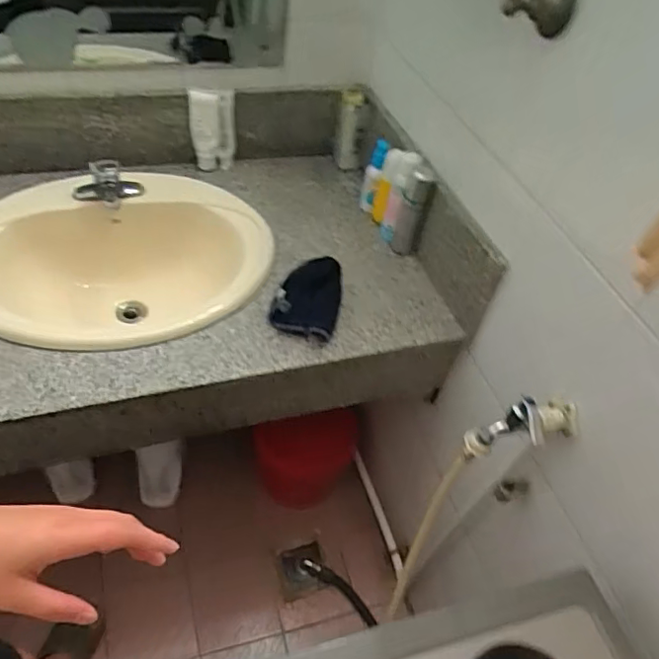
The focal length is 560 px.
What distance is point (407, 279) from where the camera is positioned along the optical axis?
102.3 centimetres

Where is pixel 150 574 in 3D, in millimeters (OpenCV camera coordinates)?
(-462, 632, 1387)

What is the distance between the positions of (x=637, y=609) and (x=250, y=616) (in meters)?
0.913

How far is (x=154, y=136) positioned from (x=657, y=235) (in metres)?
0.966

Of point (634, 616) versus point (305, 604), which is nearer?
point (634, 616)

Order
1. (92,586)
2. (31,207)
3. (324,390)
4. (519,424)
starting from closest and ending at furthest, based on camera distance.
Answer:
(519,424), (324,390), (31,207), (92,586)

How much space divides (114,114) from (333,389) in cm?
69.6

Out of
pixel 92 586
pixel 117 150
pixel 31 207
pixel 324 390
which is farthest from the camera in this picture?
pixel 92 586

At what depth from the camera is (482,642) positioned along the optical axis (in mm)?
571

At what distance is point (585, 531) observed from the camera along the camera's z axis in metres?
0.837

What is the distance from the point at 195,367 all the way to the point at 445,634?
48.9cm

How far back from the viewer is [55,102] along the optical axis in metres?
1.025

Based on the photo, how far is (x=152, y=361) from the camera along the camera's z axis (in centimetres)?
82.3

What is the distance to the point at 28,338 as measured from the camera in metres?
0.819

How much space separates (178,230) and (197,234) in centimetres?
4.0

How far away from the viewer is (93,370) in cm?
80.5

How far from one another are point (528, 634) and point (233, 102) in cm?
107.0

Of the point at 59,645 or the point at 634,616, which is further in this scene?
the point at 59,645

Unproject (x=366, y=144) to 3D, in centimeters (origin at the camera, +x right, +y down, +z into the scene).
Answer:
(7.6, -38.8, 120.0)

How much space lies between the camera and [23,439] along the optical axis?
79.9 centimetres

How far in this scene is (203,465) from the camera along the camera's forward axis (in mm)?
1513

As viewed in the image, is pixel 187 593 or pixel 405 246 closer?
pixel 405 246

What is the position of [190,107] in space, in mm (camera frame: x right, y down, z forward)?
(-274, -434, 1109)
